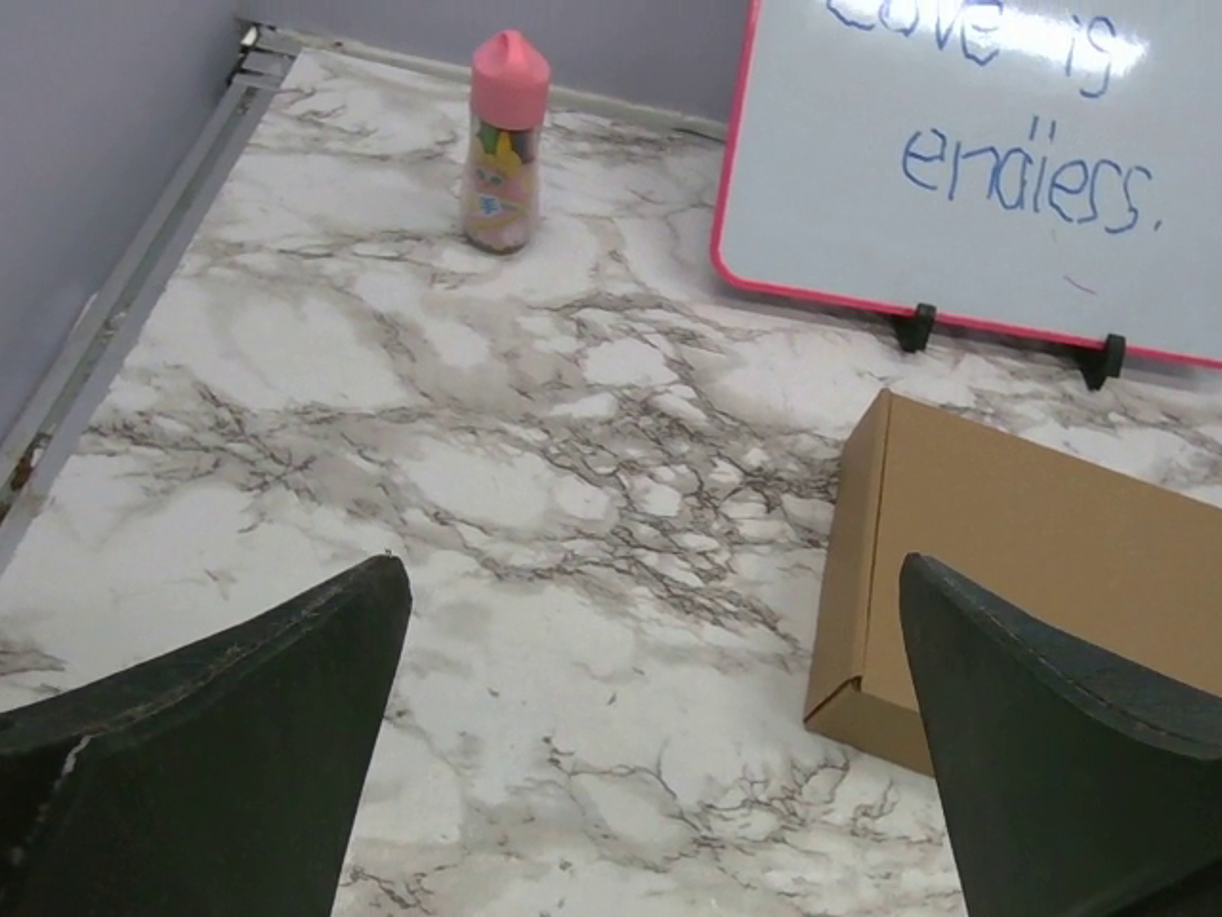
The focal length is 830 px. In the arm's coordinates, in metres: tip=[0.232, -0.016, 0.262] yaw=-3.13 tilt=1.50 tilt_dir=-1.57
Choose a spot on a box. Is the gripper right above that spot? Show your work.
Box: pixel (1163, 577)
Where the gripper would land: (527, 853)
Gap right in the image ≈ 0.316 m
Gap up in the image ≈ 0.137 m
Image right, in the arm's axes = (cos(yaw), sin(yaw)) = (cos(-3.13), sin(-3.13)) = (-1.000, -0.012)
Image up, in the arm's axes = (-sin(yaw), cos(yaw)) = (0.012, -1.000)
Move = gap right × image right + gap up × image up = 0.316 × (-1.000, -0.012) + 0.137 × (0.012, -1.000) = (-0.314, -0.141) m
New position = tip + move = (0.232, -0.016) + (-0.314, -0.141) = (-0.082, -0.157) m
Length of the move = √((-0.314)² + (-0.141)²) = 0.344 m
Lined up (within 0.02 m)? 0.344 ≥ 0.02, so no
